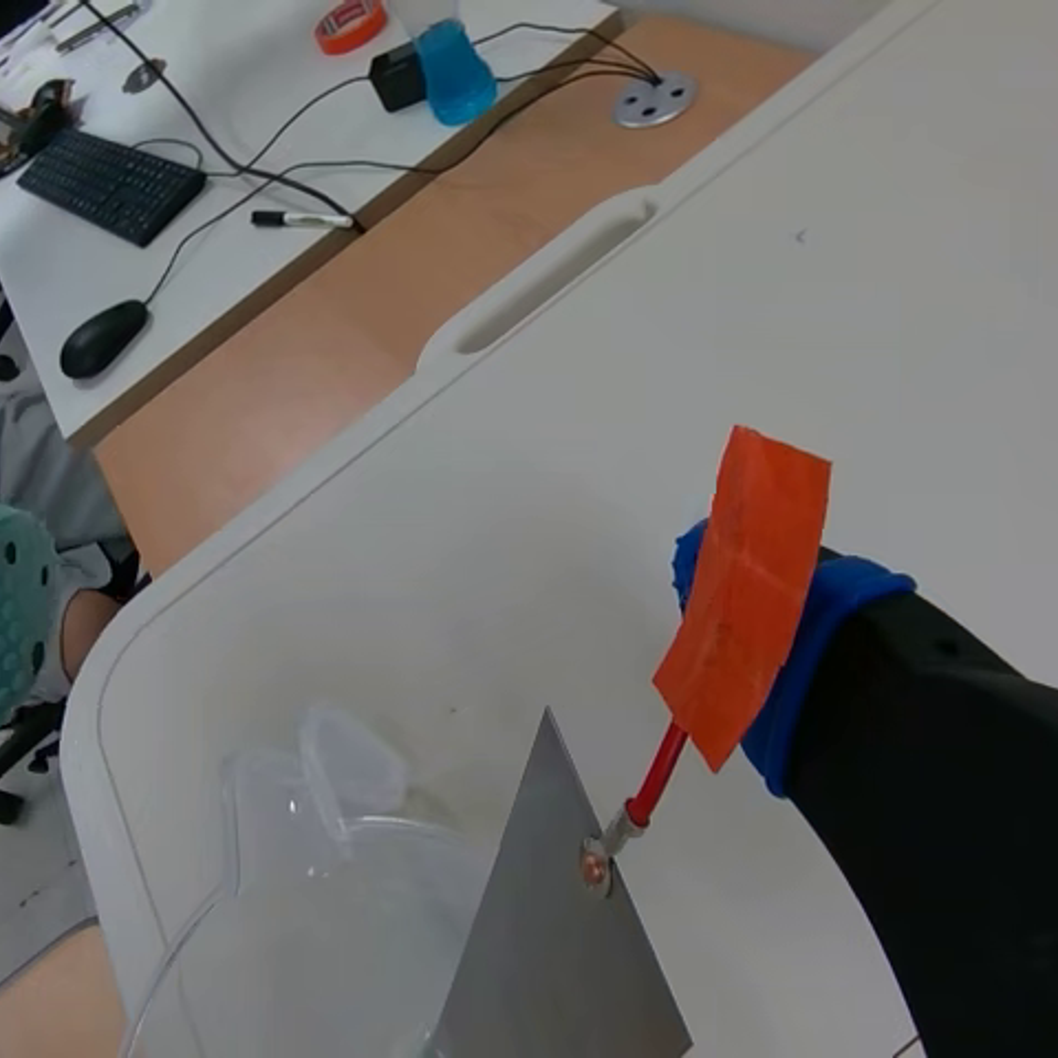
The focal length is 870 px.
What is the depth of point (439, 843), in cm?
25.7
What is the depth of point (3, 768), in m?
1.48
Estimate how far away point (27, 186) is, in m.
1.19
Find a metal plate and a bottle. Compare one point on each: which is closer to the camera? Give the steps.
Metal plate: pixel (646, 104), depth ≈ 75.6 cm
Bottle: pixel (461, 89), depth ≈ 83.6 cm
Compare the depths: 75.6 < 83.6
Closer to the camera: metal plate
